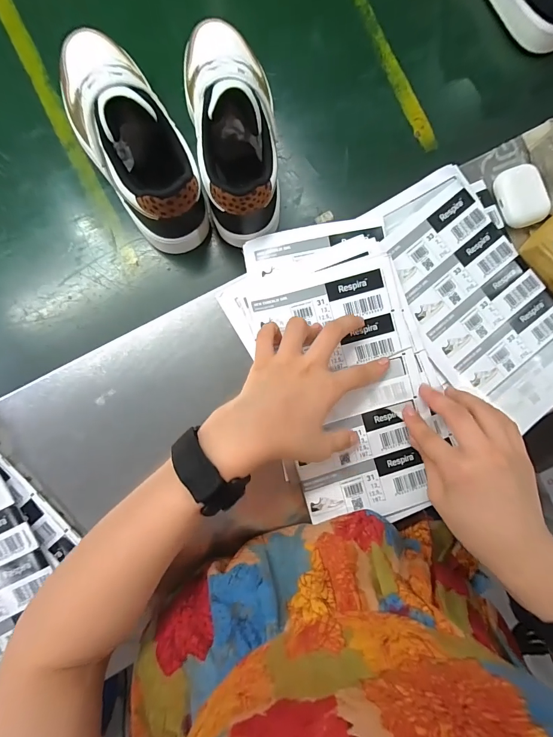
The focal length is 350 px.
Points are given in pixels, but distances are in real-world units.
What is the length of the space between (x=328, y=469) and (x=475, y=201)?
0.302m

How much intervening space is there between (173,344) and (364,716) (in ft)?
0.947

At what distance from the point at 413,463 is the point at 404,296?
0.161m

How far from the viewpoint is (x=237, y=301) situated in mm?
338

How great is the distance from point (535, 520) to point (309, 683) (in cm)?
19.9

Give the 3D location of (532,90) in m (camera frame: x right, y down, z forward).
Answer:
(0.303, -0.330, 0.419)

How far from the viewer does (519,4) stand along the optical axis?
38.4cm

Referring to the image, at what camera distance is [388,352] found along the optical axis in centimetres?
34.2

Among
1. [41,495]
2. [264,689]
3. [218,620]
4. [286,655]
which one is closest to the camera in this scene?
[264,689]

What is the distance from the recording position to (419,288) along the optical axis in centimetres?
34.6

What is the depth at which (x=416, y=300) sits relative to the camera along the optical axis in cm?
34.6

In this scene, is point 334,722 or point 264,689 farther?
point 264,689

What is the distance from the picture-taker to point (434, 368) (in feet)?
1.135

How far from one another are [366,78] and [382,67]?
0.74 inches

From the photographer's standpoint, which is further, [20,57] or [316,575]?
[20,57]

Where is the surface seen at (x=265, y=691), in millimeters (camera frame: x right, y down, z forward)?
(-6, 183, 201)

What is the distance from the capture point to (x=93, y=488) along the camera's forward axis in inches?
12.66

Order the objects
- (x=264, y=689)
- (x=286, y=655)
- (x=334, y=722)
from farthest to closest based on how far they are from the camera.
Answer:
(x=286, y=655), (x=264, y=689), (x=334, y=722)

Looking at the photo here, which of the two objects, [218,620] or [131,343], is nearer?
[218,620]

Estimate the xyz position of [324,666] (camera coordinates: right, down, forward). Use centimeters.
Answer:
(2.8, 17.7, 21.0)

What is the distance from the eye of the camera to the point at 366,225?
0.345 metres

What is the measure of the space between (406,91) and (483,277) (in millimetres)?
230

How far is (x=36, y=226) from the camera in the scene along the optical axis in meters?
0.354
